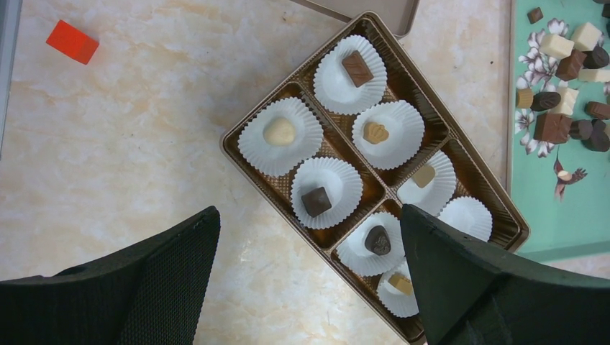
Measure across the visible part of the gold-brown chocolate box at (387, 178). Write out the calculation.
True size ≈ 20.0 cm
Edges: (313, 248), (453, 117)
Size in pixels = √((453 - 313)² + (248 - 117)²) = 192 px
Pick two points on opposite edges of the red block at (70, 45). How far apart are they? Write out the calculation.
True size ≈ 2.4 cm
Edges: (65, 54), (79, 31)
Size in pixels = √((79 - 65)² + (54 - 31)²) = 27 px
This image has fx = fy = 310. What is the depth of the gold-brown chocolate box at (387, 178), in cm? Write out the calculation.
Distance from the camera = focal length × true size / size in pixels = 310 × 20.0 / 192 = 32.3 cm
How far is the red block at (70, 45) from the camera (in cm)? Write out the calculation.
Distance from the camera = focal length × true size / size in pixels = 310 × 2.4 / 27 = 27.6 cm
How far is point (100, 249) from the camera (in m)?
0.323
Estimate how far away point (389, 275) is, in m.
0.371
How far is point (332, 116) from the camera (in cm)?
33.7
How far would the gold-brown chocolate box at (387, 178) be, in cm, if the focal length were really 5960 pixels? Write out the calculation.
Distance from the camera = focal length × true size / size in pixels = 5960 × 20.0 / 192 = 620.8 cm
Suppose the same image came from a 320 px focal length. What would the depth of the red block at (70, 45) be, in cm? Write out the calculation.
Distance from the camera = focal length × true size / size in pixels = 320 × 2.4 / 27 = 28.4 cm
